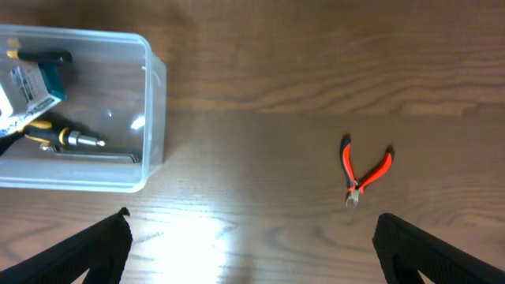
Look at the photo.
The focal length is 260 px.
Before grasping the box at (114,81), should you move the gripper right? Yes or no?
No
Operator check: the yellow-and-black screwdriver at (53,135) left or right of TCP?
The yellow-and-black screwdriver at (53,135)? left.
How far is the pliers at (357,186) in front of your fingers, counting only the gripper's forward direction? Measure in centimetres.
About 26.5 centimetres.
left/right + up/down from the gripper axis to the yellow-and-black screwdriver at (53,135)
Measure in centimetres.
Go 29.0 centimetres to the left and 7.6 centimetres down.
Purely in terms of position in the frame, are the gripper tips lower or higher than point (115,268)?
In the frame, the gripper tips appear higher than point (115,268).
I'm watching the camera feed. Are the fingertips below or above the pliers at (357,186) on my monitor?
In the shot, the fingertips are below the pliers at (357,186).
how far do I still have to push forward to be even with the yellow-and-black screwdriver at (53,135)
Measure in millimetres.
267 millimetres.
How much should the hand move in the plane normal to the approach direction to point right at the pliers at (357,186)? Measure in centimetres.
The in-plane displacement from the gripper axis to the pliers at (357,186) amounts to 16.6 centimetres to the right and 16.1 centimetres down.
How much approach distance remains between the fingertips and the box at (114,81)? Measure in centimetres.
About 32.0 centimetres, forward only.
